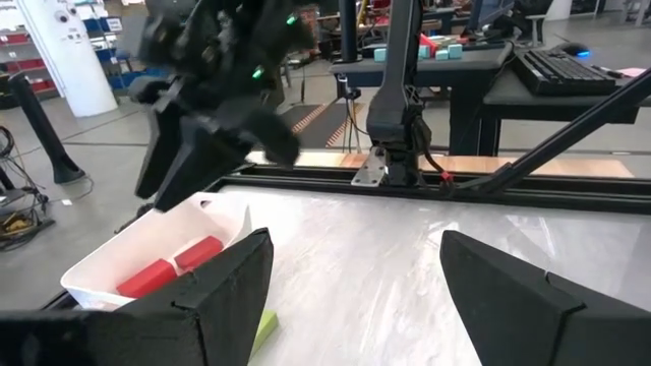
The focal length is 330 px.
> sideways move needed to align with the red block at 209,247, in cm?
left 18.1
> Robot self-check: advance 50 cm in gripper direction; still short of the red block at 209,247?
no
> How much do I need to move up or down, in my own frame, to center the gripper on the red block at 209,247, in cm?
down 18.7
